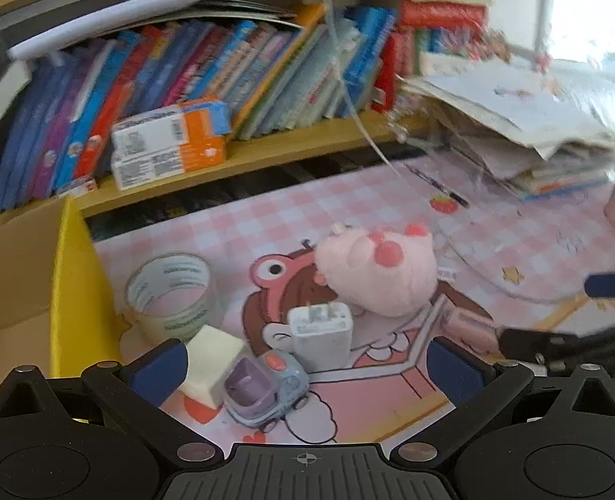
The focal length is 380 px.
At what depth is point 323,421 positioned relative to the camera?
254mm

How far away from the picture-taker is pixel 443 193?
0.480 m

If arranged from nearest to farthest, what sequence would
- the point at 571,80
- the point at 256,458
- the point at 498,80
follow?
the point at 256,458 < the point at 498,80 < the point at 571,80

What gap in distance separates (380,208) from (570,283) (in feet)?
0.813

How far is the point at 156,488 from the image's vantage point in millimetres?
48

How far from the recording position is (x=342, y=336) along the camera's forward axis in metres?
0.263

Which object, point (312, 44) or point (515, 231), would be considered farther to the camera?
point (312, 44)

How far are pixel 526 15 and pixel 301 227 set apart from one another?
650 millimetres

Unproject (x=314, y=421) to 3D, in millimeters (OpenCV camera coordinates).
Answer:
(5, 124, 254)

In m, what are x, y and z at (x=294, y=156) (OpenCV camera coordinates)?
(-0.017, -0.128, 0.505)

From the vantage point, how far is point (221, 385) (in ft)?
0.839

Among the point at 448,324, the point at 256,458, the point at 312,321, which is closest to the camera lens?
the point at 256,458

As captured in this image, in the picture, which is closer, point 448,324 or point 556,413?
point 556,413

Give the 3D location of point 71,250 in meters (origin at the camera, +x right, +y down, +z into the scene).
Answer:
(-0.181, 0.000, 0.249)

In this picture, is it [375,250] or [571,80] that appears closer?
[375,250]

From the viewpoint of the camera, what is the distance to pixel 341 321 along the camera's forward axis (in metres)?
0.264

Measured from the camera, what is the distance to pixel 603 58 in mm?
1063

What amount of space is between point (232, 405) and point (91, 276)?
16.6 cm

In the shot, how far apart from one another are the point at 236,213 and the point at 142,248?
0.124 meters

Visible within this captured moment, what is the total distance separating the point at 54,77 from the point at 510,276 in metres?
0.593

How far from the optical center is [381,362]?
0.954ft

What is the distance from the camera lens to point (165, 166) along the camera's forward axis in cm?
44.9

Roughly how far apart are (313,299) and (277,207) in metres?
0.159
